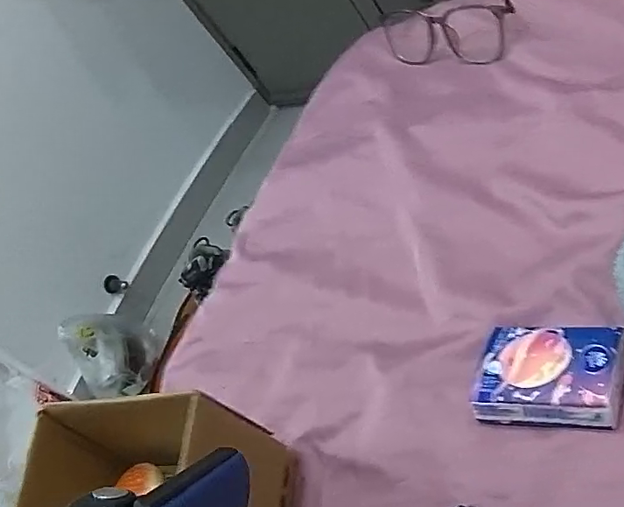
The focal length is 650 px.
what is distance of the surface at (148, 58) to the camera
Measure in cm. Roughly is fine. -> 151 centimetres
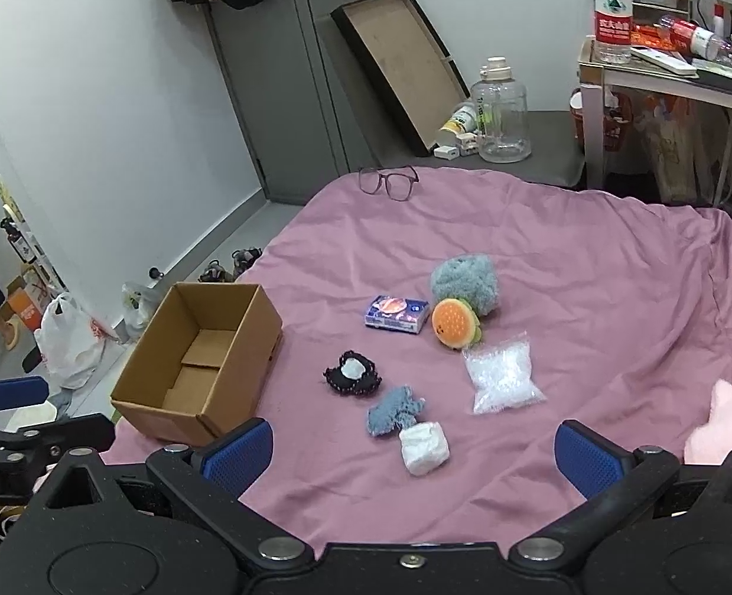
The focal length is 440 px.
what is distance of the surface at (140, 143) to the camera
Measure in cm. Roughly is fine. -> 138 centimetres
